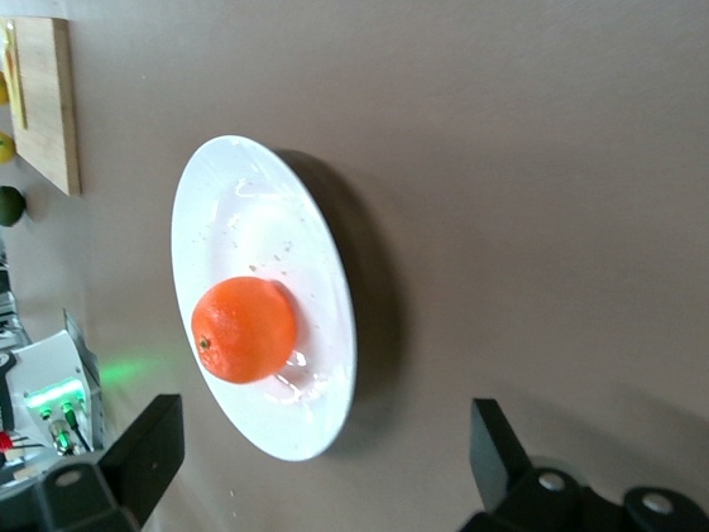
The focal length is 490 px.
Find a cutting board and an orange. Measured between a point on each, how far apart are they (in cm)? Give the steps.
Cutting board: pixel (47, 130), depth: about 72.7 cm
Orange: pixel (243, 320), depth: about 31.2 cm
Offset across the image: about 44.8 cm
Depth offset = 72.7 - 31.2 = 41.5 cm
Distance = sqrt(offset across the image^2 + depth offset^2) = sqrt(44.8^2 + 41.5^2) = 61.1 cm
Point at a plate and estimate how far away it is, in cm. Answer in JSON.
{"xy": [247, 219], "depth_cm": 36.3}
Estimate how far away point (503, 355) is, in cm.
23.4
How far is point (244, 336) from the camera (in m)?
0.31
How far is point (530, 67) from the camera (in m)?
0.20
